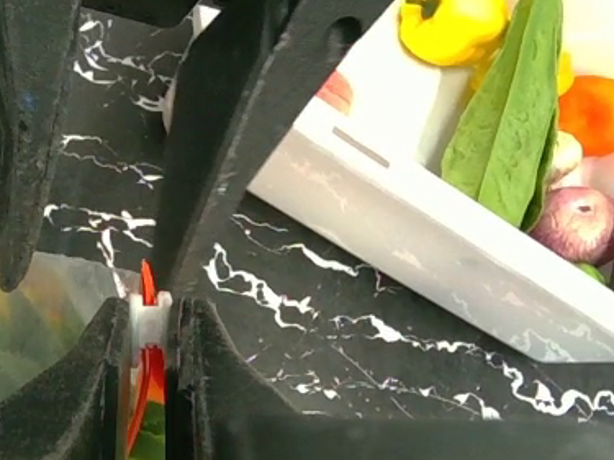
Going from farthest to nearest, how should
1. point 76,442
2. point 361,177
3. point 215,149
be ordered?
point 361,177
point 215,149
point 76,442

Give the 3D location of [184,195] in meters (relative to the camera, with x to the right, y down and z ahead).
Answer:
(-0.030, -0.008, 0.168)

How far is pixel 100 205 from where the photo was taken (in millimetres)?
437

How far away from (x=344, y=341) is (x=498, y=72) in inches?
9.39

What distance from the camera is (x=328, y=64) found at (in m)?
0.15

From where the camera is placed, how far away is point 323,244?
1.709 feet

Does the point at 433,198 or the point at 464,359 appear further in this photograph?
the point at 464,359

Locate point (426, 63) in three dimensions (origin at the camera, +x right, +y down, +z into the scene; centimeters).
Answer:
(9.8, -14.1, 62.3)

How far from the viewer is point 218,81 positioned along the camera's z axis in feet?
0.53

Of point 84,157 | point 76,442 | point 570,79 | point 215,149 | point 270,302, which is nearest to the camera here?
point 76,442

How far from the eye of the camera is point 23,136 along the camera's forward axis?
13.6 cm

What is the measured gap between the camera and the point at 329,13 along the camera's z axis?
0.468ft

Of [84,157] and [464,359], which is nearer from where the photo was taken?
[84,157]

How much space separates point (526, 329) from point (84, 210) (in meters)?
0.32

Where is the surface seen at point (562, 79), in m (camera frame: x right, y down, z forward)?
(0.206, -0.124, 0.623)

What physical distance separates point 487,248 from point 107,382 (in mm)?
325

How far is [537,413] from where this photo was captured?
58.8cm

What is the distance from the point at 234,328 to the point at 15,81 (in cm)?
34.9

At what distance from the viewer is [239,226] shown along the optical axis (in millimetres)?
488

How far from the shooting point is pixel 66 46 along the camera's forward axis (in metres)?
0.13

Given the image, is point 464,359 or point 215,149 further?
point 464,359

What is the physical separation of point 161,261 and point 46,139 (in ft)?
0.16

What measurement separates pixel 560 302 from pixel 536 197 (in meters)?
0.15
